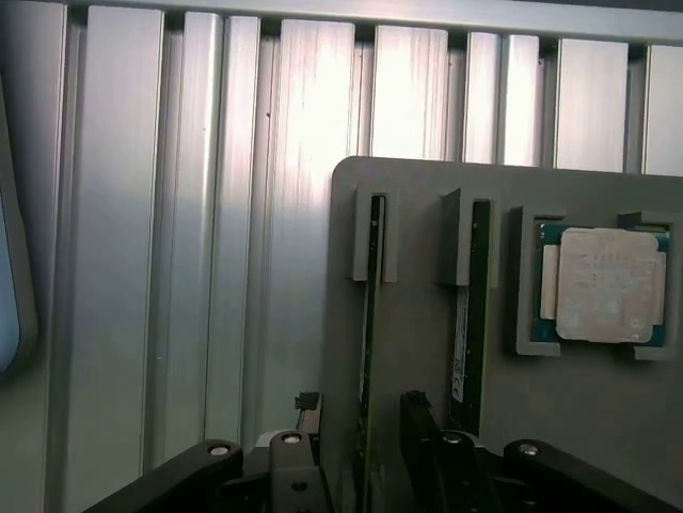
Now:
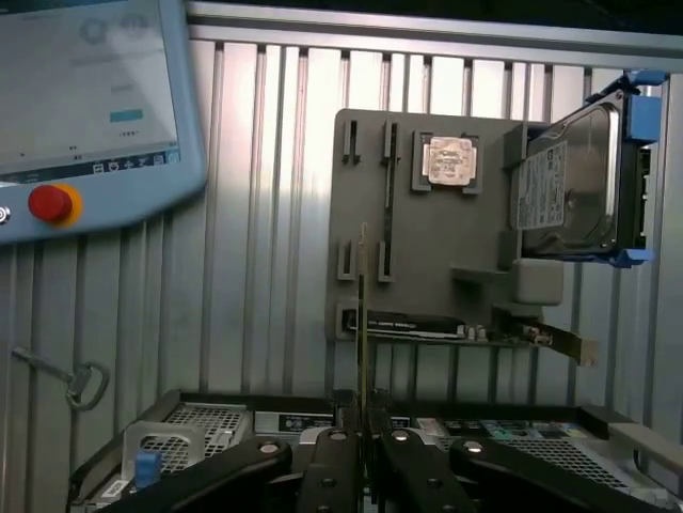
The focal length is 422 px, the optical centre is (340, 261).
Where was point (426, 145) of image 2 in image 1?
[549, 249]
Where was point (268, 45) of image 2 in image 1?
[190, 12]
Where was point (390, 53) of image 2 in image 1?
[464, 32]
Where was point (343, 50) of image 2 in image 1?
[359, 25]
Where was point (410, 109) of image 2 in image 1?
[509, 155]
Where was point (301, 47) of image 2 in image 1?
[265, 17]
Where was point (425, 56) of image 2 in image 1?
[542, 37]
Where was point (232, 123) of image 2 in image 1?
[109, 184]
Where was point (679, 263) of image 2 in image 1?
out of view
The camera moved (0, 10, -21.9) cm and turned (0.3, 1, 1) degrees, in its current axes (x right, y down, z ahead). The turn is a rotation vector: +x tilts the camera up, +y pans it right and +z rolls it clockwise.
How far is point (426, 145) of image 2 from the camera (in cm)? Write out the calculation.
Same point in image 1: (549, 249)
Lens distortion: small
Corrected for the turn = (549, 249) rotated by (-0.3, -1, -1) degrees = (540, 248)
Parallax in x = 540 - 426 = 114 px
Pixels from centre = 540 - 340 = 200 px
Depth = (focal length × move right - pixels from centre × move ahead) / parallax = (422 × 0 - 200 × (-21.9)) / 114 = (0 - (-4380)) / 114 = 4380 / 114 = 38.4 cm
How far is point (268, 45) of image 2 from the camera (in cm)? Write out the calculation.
Same point in image 1: (190, 12)
Lens distortion: small
Corrected for the turn = (190, 12) rotated by (-0.3, -1, -1) degrees = (178, 16)
Parallax in x = 178 - 268 = -90 px
Pixels from centre = 178 - 340 = -162 px
Depth = (focal length × move right - pixels from centre × move ahead) / parallax = (422 × 0 - (-162) × (-21.9)) / (-90) = (0 - 3547.8) / (-90) = -3547.8 / (-90) = 39.4 cm
